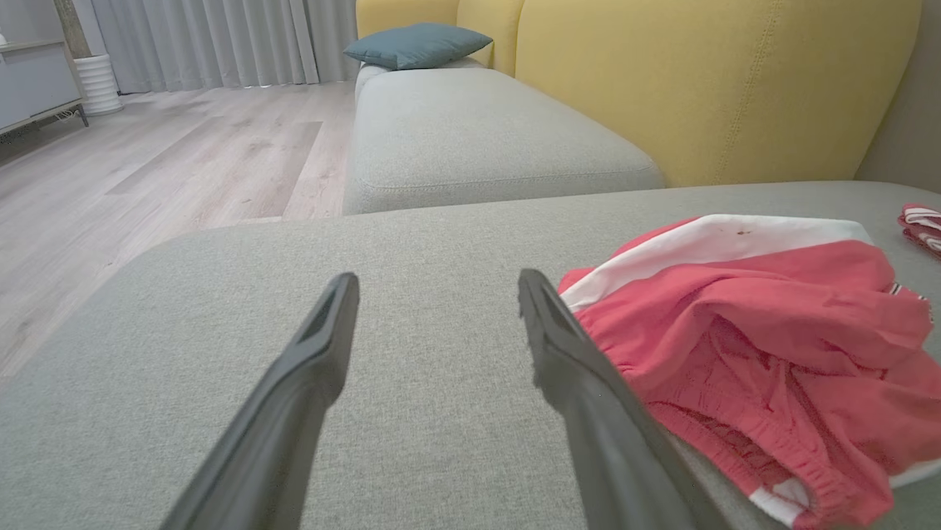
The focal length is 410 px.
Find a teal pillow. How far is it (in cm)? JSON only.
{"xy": [426, 44], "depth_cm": 160.6}
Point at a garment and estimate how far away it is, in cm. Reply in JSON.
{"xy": [752, 319], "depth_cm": 19.0}
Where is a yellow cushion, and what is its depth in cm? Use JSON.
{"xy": [726, 48], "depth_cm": 60.2}
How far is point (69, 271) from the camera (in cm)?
105.9
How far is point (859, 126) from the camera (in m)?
0.624
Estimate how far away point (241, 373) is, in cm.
26.8
